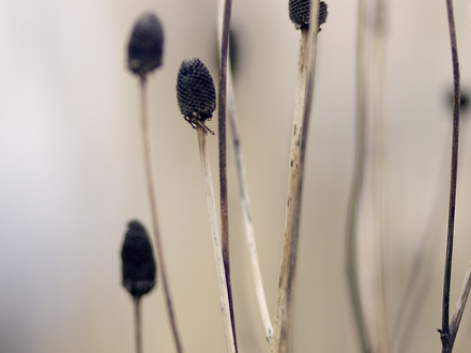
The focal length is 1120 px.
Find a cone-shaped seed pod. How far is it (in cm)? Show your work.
Pixel: (138, 260)
Opposite edges: (135, 220), (140, 295)
Size in the image = sqrt((140 - 135)^2 + (295 - 220)^2) = 75 px
True size ≈ 1.9 cm
Depth = focal length * true size / size in the image = 1120 * 1.9 / 75 = 28.4 cm
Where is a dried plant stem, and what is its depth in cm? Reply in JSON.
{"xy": [455, 163], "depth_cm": 28.4}
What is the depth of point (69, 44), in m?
0.363
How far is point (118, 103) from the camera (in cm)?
36.5
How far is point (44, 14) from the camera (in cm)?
36.3
